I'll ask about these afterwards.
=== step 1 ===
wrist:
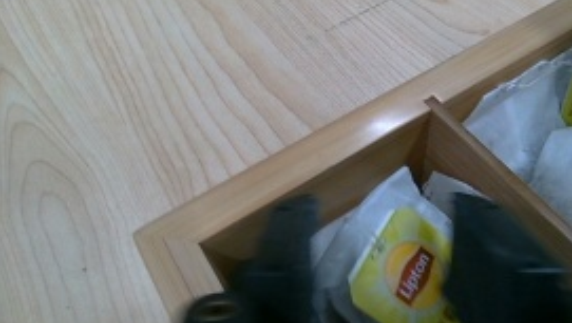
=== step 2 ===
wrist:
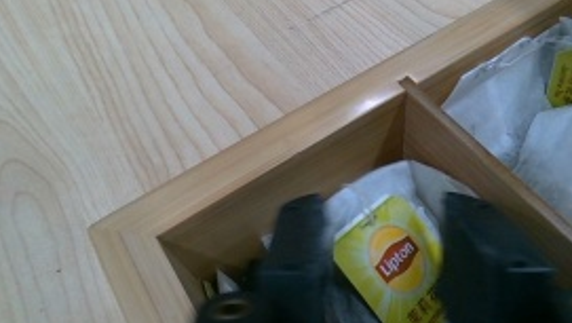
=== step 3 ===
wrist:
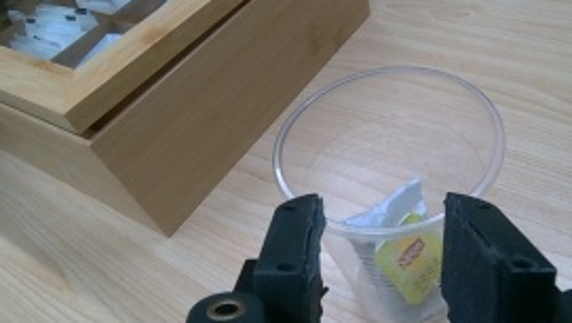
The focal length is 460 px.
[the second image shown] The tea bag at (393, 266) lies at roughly 3.5 inches from the camera.
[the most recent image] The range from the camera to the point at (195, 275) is 9.4 inches.
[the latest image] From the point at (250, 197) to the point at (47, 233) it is 5.0 inches.
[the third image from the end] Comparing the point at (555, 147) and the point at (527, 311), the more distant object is the point at (555, 147).
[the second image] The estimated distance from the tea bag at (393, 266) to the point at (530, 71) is 3.0 inches.
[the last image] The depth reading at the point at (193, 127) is 10.0 inches.
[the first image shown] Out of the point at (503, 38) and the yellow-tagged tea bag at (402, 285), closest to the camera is the yellow-tagged tea bag at (402, 285).
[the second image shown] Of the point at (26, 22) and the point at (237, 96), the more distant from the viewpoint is the point at (26, 22).
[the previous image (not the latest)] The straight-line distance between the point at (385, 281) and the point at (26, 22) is 10.8 inches.
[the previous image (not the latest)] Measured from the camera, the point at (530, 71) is 4.9 inches away.
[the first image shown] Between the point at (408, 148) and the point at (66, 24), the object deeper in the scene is the point at (66, 24).
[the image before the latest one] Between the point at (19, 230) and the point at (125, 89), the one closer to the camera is the point at (19, 230).
